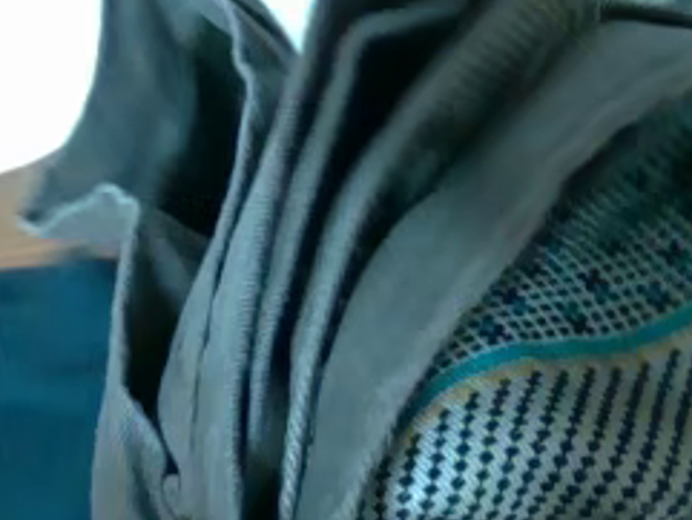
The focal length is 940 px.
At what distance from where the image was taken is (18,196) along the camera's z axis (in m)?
0.51

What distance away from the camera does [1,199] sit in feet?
1.66

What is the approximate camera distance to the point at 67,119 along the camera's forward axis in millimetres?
484

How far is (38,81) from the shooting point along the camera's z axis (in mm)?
455

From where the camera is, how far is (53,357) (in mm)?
447

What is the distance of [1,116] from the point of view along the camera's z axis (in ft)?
1.56
